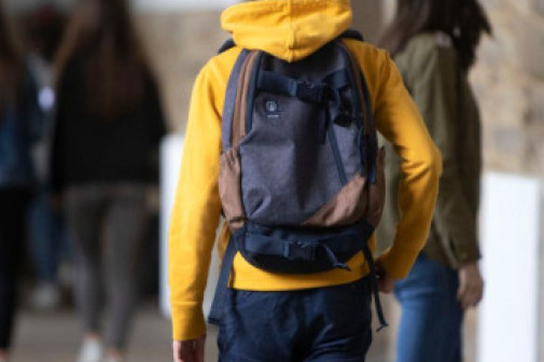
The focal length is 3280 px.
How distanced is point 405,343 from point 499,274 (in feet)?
7.88

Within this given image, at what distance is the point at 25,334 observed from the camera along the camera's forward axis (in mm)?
15601

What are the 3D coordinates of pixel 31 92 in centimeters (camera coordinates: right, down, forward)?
(-92, -34, 1254)

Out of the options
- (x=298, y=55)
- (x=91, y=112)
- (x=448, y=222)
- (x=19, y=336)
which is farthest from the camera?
(x=19, y=336)

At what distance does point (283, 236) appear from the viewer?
5.93m

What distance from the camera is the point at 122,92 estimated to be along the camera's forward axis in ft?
39.6

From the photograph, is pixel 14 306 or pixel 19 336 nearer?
pixel 14 306

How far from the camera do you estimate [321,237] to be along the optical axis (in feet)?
19.5

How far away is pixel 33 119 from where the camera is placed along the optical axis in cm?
1253

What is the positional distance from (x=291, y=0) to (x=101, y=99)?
6.13 meters

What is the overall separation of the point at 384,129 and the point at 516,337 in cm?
389

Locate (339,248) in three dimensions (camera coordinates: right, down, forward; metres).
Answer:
(0.12, 0.12, 5.95)

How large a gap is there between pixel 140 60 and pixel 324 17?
20.5ft

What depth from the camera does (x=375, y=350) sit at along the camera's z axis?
1403 centimetres

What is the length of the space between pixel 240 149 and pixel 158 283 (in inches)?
460

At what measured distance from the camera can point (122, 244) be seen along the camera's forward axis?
40.6ft

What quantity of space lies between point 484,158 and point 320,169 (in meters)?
5.24

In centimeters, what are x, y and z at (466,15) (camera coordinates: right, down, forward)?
(47, -40, 787)

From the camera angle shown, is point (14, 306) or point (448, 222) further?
point (14, 306)

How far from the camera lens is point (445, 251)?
7682 mm

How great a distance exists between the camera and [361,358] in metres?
6.14

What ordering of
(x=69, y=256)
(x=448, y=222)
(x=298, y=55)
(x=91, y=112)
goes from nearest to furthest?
(x=298, y=55), (x=448, y=222), (x=91, y=112), (x=69, y=256)

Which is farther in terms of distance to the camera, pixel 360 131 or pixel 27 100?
pixel 27 100
